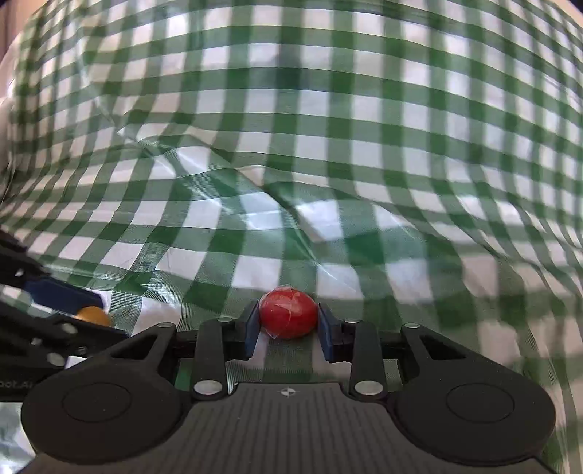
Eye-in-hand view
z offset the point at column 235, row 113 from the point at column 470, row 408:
0.241 m.
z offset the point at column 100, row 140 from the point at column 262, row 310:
0.157 m.
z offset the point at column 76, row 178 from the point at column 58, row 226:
0.051 m.
